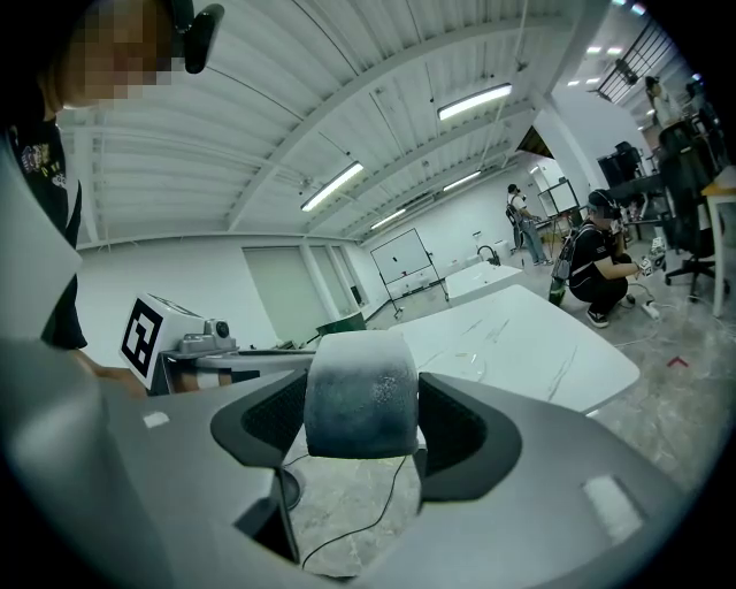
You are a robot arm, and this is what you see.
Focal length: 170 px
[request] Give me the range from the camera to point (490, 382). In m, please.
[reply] 0.293 m
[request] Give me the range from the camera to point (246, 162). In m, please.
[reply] 1.518 m
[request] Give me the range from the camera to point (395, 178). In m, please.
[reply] 3.499 m
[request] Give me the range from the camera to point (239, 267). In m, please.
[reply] 2.463 m
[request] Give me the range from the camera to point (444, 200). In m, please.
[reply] 4.623 m
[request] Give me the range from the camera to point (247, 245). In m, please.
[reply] 2.724 m
